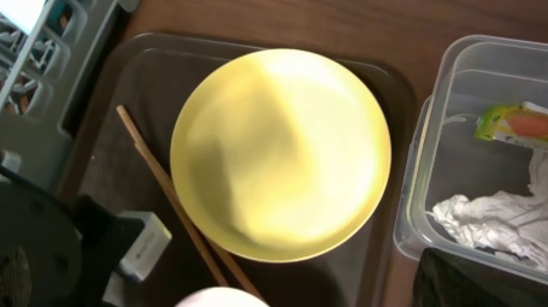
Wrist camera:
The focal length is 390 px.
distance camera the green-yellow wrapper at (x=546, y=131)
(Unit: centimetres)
27.5 centimetres
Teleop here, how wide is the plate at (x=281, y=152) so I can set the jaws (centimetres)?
18.8 centimetres
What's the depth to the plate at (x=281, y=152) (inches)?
13.7 inches
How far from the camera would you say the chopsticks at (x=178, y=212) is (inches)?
14.0 inches
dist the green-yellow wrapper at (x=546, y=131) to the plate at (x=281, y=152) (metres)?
0.193 metres
